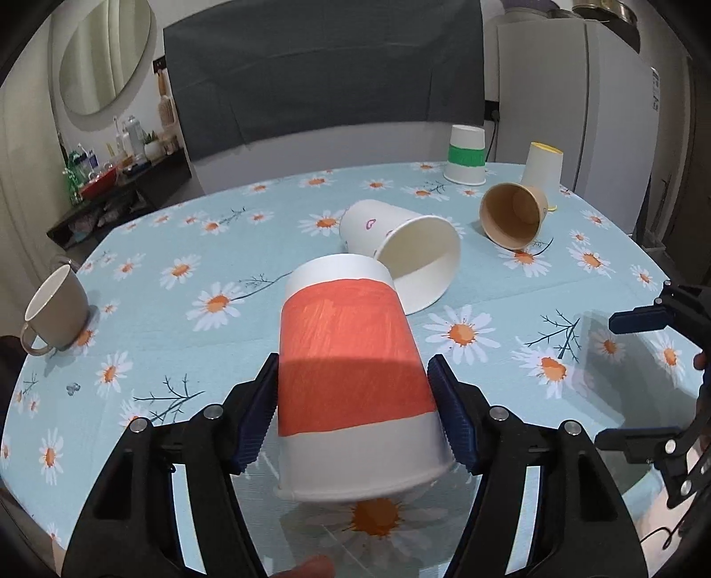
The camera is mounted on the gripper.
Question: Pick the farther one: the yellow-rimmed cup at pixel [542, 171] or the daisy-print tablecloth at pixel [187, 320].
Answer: The yellow-rimmed cup

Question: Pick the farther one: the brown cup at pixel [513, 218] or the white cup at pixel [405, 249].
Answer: The brown cup

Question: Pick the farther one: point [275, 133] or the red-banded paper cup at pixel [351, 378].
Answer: Point [275, 133]

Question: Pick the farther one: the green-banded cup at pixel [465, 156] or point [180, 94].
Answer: Point [180, 94]

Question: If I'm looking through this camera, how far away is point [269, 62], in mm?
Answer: 644 mm

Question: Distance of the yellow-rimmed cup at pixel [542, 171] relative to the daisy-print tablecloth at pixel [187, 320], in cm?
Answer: 46.9 cm

